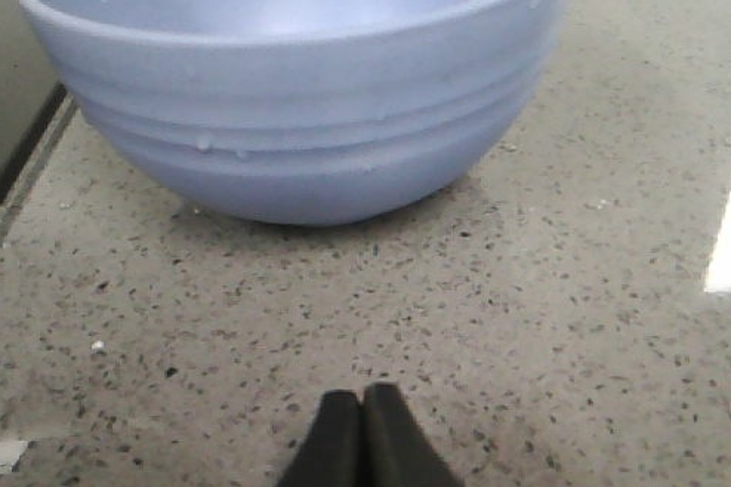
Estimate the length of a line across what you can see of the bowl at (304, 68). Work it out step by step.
True size ≈ 11.8 cm
Edges: (54, 65), (542, 65)
Size in pixels = 542 − 54 = 488 px
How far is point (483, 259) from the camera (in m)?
0.204
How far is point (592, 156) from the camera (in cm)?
24.5
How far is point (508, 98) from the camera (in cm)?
18.0
